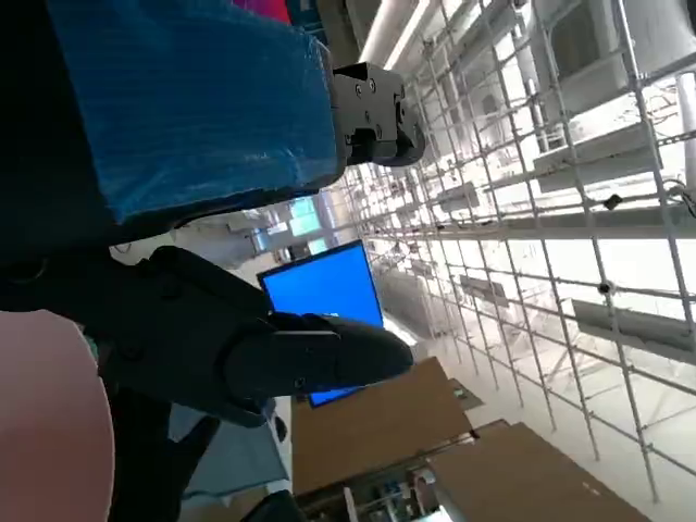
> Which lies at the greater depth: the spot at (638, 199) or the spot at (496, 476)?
The spot at (496, 476)
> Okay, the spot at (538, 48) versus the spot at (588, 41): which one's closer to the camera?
The spot at (588, 41)
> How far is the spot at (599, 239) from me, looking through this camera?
3.18 m
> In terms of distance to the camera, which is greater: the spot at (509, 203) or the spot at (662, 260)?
The spot at (509, 203)
